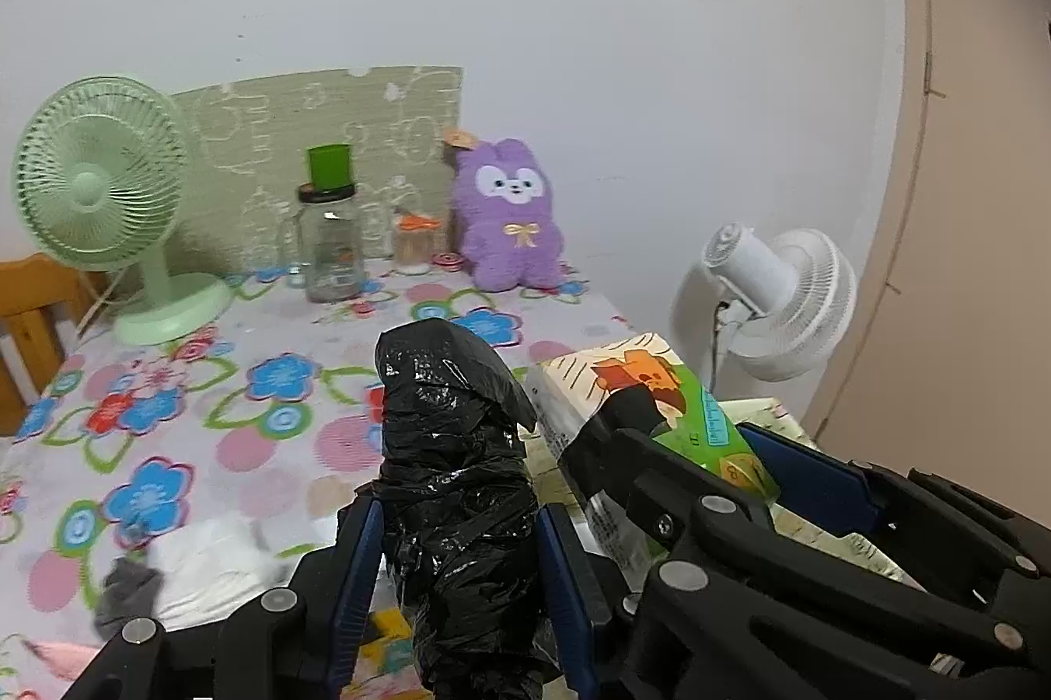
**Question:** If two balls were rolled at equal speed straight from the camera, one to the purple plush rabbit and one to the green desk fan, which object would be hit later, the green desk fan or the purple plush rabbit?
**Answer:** The purple plush rabbit

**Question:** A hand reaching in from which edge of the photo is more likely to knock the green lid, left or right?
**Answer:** Left

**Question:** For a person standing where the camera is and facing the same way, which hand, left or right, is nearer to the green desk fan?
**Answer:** Left

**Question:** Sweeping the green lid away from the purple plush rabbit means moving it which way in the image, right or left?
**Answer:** Left

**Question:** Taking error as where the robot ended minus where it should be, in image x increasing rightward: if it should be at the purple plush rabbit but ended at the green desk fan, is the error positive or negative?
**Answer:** Negative

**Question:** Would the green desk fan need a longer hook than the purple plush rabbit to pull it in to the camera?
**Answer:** No

